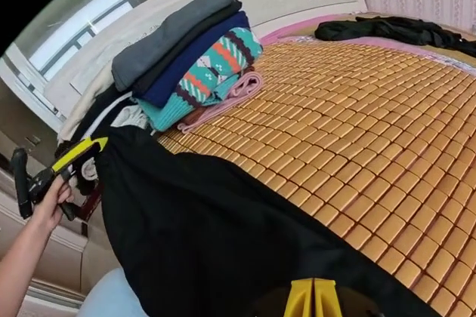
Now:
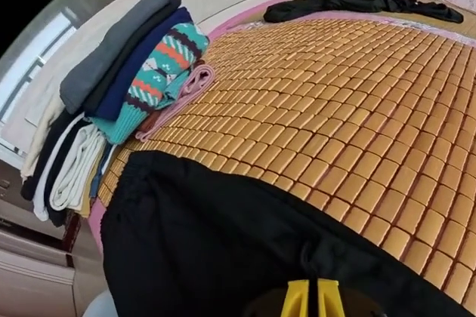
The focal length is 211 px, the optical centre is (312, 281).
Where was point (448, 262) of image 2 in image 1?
[451, 298]
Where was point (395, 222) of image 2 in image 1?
[409, 255]
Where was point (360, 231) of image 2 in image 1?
[376, 259]
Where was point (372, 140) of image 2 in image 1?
[401, 175]
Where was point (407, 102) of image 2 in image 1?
[438, 143]
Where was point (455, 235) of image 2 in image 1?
[461, 275]
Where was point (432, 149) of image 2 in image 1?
[454, 192]
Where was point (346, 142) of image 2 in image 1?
[376, 174]
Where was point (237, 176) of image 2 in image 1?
[269, 188]
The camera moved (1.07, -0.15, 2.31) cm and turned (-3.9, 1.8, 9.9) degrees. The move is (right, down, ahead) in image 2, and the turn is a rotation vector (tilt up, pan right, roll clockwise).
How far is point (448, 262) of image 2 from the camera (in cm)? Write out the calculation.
In image 1: (451, 298)
Lens distortion: too large to triangulate
Depth by eye: about 20.0 cm
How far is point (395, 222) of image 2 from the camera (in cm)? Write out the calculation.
In image 1: (409, 255)
Lens distortion: too large to triangulate
Depth by eye: about 22.2 cm
